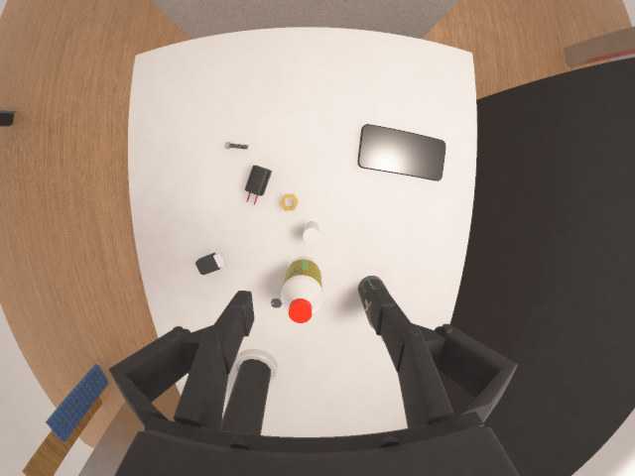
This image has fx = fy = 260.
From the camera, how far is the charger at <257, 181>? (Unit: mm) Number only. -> 376
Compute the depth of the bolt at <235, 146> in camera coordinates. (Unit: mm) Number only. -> 378
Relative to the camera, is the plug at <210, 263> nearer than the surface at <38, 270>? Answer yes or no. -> yes
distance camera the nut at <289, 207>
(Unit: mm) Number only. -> 404
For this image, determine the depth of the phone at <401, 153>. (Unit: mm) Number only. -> 385
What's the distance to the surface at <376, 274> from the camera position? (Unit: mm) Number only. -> 448
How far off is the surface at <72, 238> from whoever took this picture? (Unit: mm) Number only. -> 1326
